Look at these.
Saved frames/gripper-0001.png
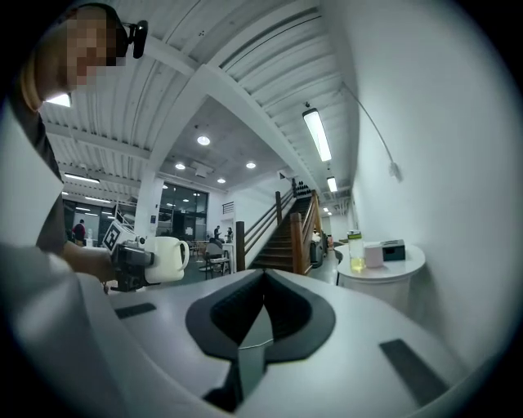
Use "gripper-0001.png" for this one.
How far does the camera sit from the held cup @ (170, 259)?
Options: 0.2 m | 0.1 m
0.2 m
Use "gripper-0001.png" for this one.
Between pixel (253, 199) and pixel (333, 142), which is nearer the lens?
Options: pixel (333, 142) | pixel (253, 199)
pixel (333, 142)
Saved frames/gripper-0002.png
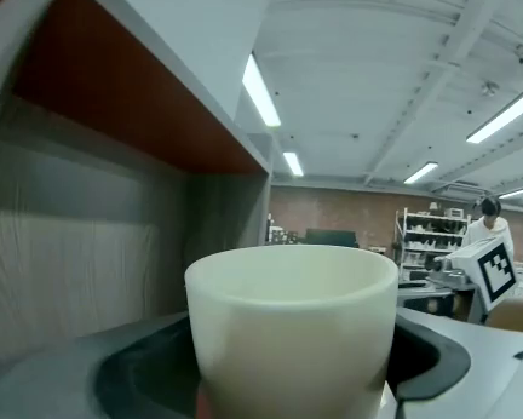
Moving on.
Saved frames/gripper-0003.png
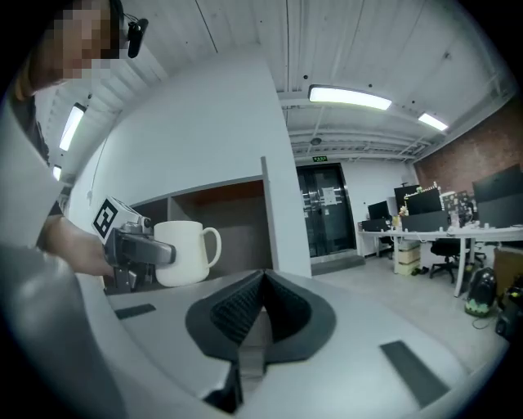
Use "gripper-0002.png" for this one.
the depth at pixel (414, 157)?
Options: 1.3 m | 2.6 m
2.6 m
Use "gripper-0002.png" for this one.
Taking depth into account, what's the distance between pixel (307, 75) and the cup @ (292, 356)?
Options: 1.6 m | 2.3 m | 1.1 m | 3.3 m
2.3 m
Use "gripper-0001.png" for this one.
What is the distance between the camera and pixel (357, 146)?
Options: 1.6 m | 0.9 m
1.6 m
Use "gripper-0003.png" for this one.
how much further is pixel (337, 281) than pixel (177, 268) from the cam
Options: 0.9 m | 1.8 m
1.8 m
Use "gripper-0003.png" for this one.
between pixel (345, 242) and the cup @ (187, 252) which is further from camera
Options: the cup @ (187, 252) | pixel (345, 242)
pixel (345, 242)
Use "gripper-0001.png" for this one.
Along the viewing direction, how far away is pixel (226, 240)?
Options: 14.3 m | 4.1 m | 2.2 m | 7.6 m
7.6 m
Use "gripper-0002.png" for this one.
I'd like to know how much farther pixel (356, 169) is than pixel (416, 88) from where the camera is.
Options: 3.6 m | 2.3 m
2.3 m
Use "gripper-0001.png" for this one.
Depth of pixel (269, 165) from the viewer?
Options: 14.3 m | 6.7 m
6.7 m
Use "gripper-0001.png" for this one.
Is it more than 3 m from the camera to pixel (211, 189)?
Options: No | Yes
Yes
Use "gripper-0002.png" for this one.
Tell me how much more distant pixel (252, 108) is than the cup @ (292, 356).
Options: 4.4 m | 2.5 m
2.5 m
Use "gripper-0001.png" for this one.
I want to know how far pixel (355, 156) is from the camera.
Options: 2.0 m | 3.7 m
2.0 m
